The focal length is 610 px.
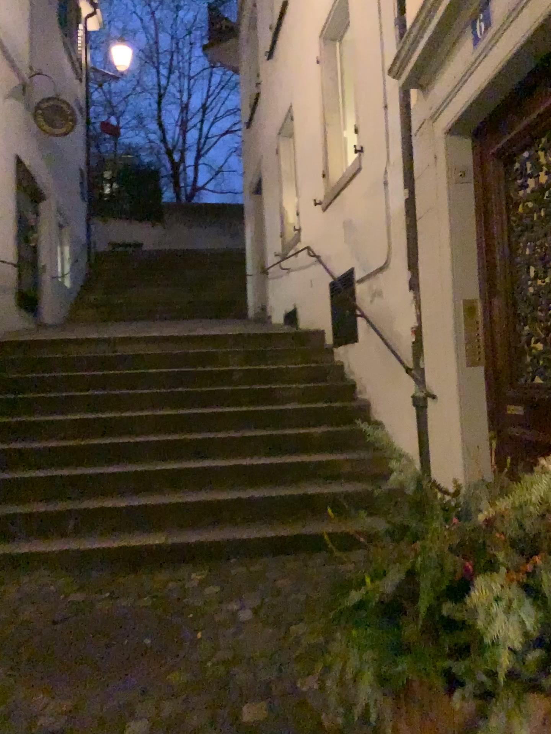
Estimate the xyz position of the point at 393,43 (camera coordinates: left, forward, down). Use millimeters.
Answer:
(-729, 3750, -1940)

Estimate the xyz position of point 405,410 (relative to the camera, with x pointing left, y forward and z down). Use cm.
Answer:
(-82, 385, 32)

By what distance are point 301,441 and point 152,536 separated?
4.36ft

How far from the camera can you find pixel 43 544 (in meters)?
3.42

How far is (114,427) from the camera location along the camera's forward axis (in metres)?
4.65

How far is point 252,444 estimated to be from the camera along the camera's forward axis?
4.43m

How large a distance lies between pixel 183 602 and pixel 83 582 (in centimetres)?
59

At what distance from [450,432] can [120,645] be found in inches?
70.0

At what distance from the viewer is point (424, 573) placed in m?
1.21

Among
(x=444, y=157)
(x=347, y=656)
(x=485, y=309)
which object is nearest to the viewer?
(x=347, y=656)

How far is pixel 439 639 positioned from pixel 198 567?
2282 millimetres

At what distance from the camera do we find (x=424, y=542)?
123 cm

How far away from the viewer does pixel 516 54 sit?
233 cm

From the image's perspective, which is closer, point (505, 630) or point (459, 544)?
point (505, 630)

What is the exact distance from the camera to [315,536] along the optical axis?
3514mm

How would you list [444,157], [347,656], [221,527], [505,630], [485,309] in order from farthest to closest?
[221,527] → [444,157] → [485,309] → [347,656] → [505,630]

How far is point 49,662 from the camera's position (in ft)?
7.85

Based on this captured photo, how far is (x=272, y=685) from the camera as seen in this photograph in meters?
2.12

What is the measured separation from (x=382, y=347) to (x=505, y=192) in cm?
169

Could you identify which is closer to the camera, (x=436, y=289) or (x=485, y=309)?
(x=485, y=309)

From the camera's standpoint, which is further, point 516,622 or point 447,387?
point 447,387

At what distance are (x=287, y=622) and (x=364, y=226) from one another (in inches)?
119

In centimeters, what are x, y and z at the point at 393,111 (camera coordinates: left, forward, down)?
(-75, 385, -156)
